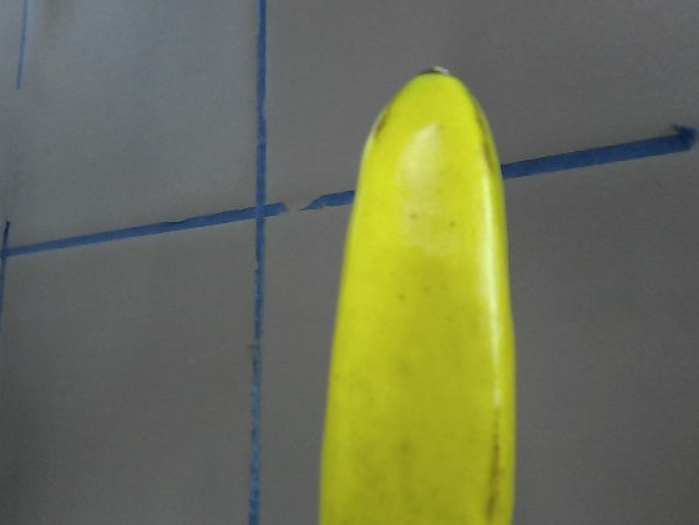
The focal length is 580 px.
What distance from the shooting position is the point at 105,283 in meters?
0.639

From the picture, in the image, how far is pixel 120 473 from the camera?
0.564m

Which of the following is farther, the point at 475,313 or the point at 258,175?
the point at 258,175

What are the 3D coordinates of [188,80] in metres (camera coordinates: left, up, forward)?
(0.170, 0.192, 0.608)

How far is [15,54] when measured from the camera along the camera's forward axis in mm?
904

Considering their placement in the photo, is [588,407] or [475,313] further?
[588,407]

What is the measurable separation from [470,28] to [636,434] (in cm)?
28.6

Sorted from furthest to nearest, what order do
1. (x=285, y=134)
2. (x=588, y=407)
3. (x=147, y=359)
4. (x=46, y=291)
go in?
(x=46, y=291) > (x=147, y=359) > (x=285, y=134) > (x=588, y=407)

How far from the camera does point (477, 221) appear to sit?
0.433 ft

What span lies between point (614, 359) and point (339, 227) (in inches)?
8.60

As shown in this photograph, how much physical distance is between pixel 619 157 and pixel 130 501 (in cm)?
51.3

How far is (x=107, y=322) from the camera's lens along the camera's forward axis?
0.623m

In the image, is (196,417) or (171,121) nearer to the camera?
(196,417)

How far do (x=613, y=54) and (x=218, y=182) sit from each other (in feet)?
1.157

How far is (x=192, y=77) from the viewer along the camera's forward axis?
0.604m

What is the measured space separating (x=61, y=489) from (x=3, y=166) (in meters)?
0.502

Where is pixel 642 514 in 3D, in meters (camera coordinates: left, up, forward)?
(-0.152, -0.130, 0.298)

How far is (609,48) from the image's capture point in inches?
13.69

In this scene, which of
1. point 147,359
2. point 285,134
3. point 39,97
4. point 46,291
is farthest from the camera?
point 39,97

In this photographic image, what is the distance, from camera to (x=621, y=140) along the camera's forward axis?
0.335 metres

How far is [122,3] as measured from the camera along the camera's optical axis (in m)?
0.723

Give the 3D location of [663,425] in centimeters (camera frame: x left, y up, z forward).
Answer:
(-16.3, -8.5, 29.9)

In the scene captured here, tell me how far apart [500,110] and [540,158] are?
47 millimetres
